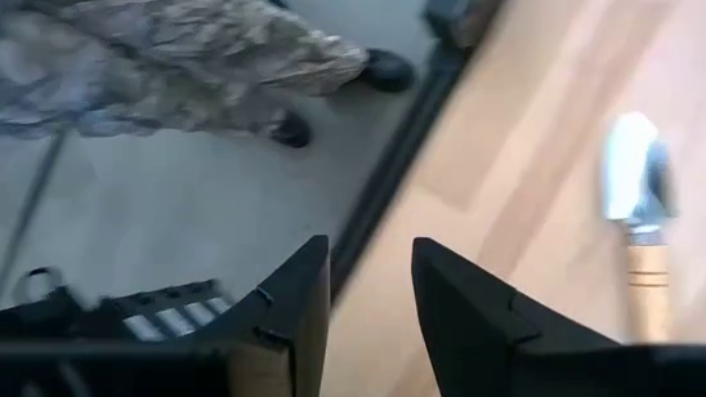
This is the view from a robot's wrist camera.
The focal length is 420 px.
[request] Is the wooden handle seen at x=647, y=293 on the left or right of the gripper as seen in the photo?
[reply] right
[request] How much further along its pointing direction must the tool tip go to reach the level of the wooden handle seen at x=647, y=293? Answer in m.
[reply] around 0.120 meters
